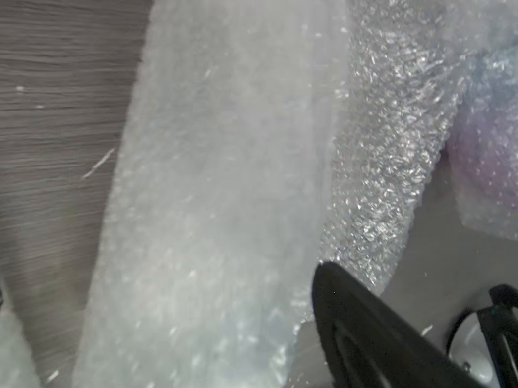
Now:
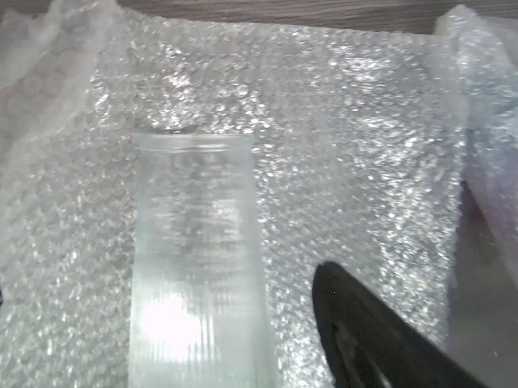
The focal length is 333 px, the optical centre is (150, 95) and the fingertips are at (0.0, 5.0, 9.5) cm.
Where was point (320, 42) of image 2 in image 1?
out of view
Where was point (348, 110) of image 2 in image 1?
[370, 19]
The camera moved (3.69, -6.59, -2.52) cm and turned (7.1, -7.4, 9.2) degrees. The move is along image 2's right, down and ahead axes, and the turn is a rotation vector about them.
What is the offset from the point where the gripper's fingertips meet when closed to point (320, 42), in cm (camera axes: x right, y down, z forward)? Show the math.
In image 1: out of view, so can't triangulate
Estimated depth: about 26.3 cm
Right of the camera: about 13.4 cm
Down from the camera: about -3.9 cm
From the fingertips = (right, down, depth) - fingertips = (13.4, -3.9, 26.3) - (0.0, 5.0, 9.5) = (13.4, -8.9, 16.8) cm
Between the fingers? no
